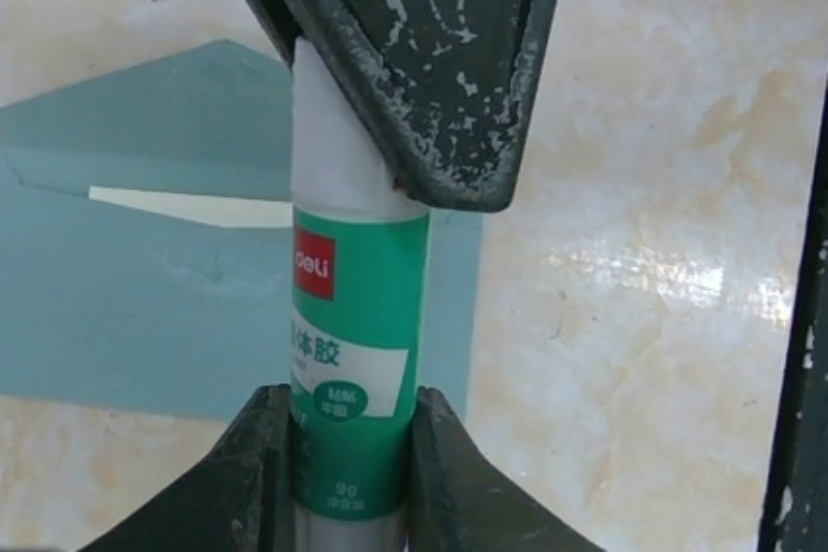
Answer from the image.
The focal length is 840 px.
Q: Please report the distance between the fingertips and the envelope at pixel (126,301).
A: 23.3 cm.
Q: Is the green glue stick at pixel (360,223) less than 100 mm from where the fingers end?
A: Yes.
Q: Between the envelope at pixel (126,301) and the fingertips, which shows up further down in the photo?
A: The fingertips.
